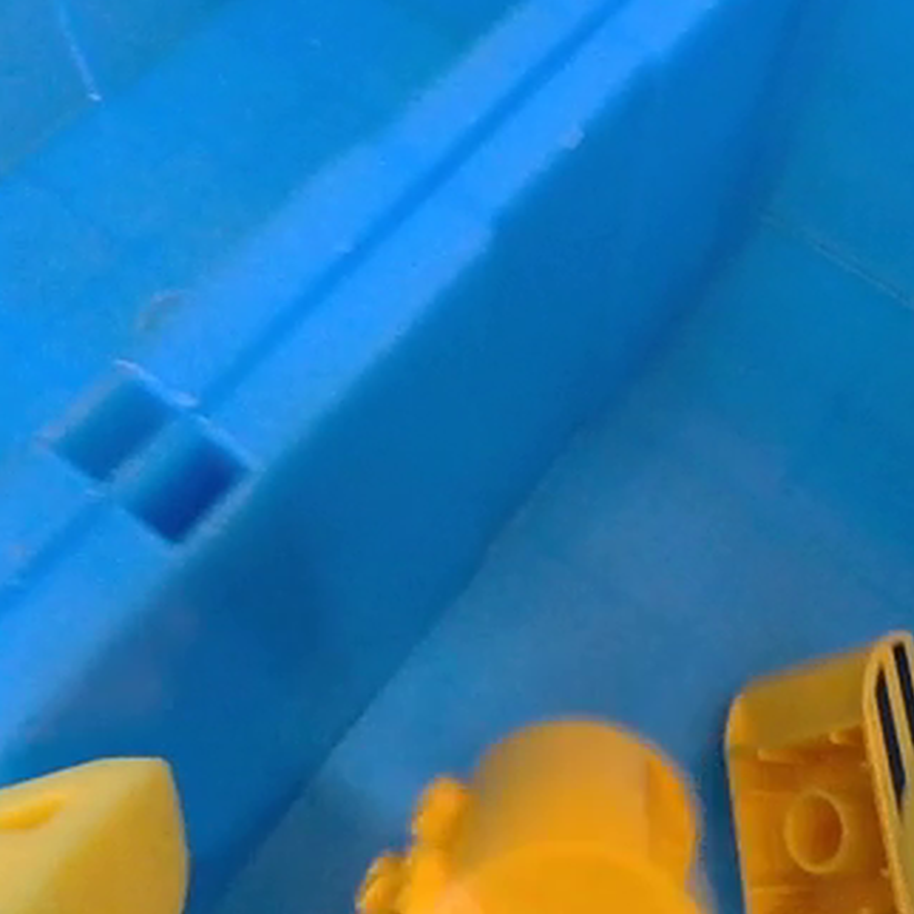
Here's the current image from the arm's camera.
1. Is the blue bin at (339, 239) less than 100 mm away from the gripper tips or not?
yes
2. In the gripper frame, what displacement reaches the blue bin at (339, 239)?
left 23 mm, up 31 mm and forward 57 mm
